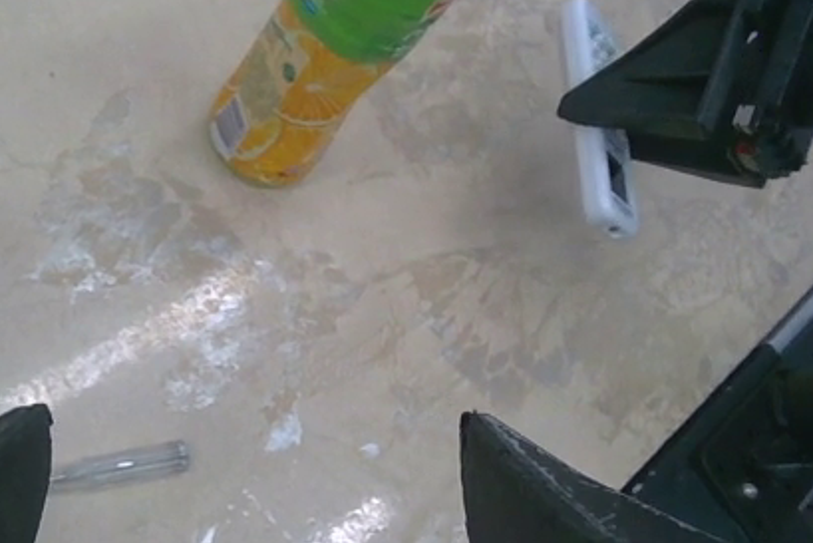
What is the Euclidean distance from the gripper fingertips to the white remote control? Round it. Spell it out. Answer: thirty-five centimetres
